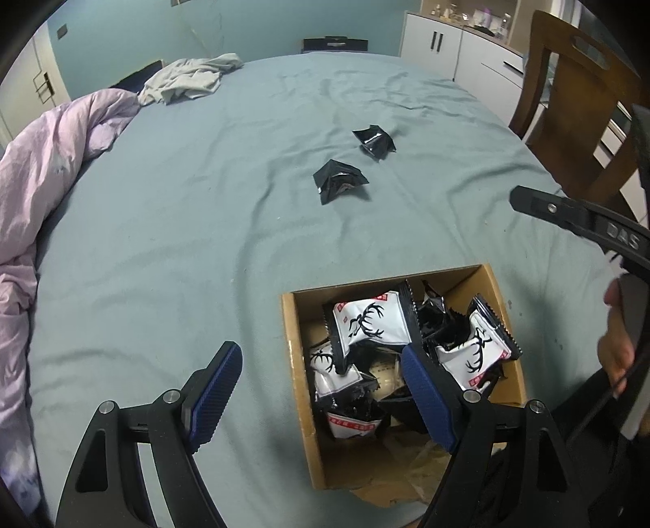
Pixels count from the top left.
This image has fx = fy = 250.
In terms of distance to the camera, between the cardboard box located at (302, 389) and the blue-green bedsheet located at (195, 227) the larger belongs to the blue-green bedsheet.
Taking the spot at pixel (183, 259) as the reference, the spot at pixel (231, 204) is farther away by 40 mm.
Along the camera's viewing axis, the spot at pixel (384, 333) is 161 mm out.
The spot at pixel (241, 205) and the blue-green bedsheet located at (195, 227) sit about 66 mm from each other.
Looking at the spot at pixel (447, 377) and the spot at pixel (241, 205), what sits nearer the lens is the spot at pixel (447, 377).
From the lens, the spot at pixel (211, 317) is about 235 mm away.
